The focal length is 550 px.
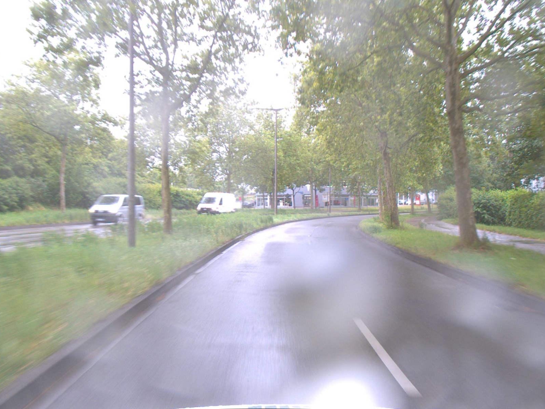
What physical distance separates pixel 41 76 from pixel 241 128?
116ft

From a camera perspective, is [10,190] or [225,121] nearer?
[10,190]

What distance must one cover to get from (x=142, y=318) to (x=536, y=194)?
33527 mm

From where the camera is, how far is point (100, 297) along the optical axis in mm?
7496

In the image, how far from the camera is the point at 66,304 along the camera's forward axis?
7.31m

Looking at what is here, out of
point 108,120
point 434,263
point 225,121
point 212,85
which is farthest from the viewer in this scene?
point 225,121

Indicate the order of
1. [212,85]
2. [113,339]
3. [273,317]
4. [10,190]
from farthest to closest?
[10,190], [212,85], [273,317], [113,339]

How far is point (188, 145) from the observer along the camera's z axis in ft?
174

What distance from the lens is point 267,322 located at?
7.22 metres

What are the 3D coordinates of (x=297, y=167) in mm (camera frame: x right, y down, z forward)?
(3690, -5126, 79807)

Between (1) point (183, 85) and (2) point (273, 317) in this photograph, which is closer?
(2) point (273, 317)

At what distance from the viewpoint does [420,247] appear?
60.3ft

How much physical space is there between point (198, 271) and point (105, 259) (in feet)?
7.49

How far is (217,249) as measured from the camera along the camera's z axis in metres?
16.6

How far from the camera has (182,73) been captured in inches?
888

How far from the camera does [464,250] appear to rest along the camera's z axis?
647 inches

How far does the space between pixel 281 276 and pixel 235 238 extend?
1010 centimetres

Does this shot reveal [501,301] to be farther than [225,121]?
No

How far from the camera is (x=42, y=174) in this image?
53226 millimetres

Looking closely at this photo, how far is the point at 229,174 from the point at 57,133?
3379 centimetres

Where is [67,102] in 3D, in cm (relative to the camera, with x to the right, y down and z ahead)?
(-1411, -672, 3757)

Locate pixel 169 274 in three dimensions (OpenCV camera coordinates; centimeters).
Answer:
(-197, 126, 1045)

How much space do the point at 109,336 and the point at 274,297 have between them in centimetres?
353
